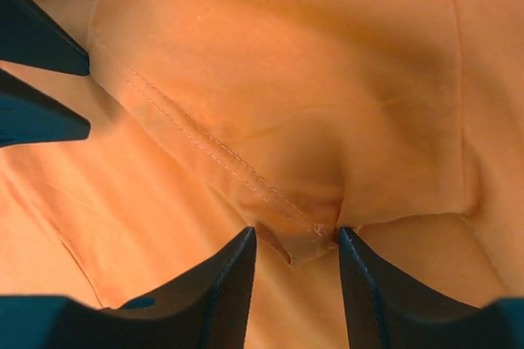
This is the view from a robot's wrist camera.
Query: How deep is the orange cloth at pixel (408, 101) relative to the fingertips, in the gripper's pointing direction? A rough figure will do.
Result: 26 millimetres
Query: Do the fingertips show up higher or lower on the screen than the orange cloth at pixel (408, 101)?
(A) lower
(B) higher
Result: A
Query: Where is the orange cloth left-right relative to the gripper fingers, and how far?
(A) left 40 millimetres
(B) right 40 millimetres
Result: B
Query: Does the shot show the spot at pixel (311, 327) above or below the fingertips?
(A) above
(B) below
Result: B
